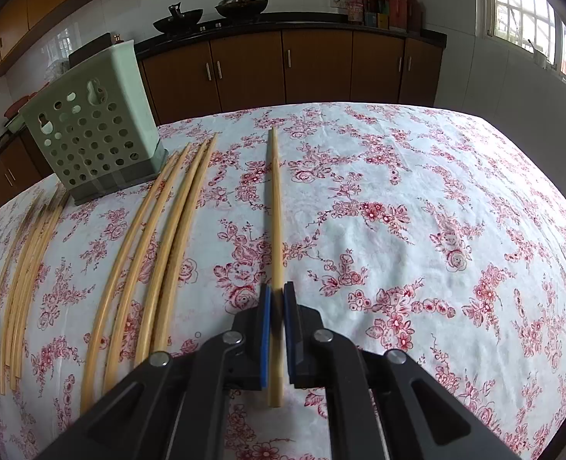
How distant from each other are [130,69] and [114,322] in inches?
7.96

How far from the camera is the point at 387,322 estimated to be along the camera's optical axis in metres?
0.112

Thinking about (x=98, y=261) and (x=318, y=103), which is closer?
(x=98, y=261)

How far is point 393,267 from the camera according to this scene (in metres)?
0.135

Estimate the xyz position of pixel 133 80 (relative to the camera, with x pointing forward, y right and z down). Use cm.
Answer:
(14.7, -13.1, -13.4)

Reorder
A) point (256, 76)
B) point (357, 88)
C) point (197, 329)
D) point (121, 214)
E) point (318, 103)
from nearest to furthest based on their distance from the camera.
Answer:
1. point (197, 329)
2. point (121, 214)
3. point (318, 103)
4. point (256, 76)
5. point (357, 88)

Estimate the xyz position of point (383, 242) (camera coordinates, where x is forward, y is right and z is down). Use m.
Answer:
(0.149, 0.067, 0.008)

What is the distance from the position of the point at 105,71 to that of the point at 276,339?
228 mm

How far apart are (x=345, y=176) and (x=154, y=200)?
6.70 inches

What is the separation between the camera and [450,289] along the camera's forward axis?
0.121 meters

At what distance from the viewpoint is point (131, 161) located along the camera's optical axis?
19.1 centimetres

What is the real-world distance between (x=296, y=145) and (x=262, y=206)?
0.096 m

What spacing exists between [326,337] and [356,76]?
151.9 cm

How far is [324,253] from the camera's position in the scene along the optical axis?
0.146 meters

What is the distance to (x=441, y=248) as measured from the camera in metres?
0.143

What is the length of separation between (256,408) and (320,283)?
77 millimetres

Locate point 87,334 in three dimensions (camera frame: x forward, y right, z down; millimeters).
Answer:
(107, -132, 70)

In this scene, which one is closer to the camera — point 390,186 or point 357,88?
point 390,186

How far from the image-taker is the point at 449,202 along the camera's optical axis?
0.172m

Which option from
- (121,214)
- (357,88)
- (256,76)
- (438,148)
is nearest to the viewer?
(121,214)

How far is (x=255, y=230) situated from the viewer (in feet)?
0.525

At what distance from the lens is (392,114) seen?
0.993 ft
